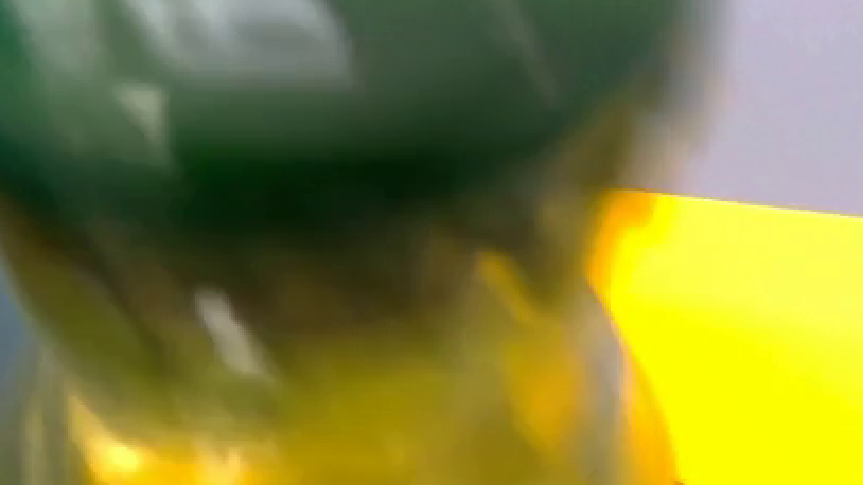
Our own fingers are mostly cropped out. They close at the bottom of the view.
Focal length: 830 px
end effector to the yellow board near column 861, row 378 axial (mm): 51
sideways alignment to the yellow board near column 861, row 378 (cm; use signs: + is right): 12
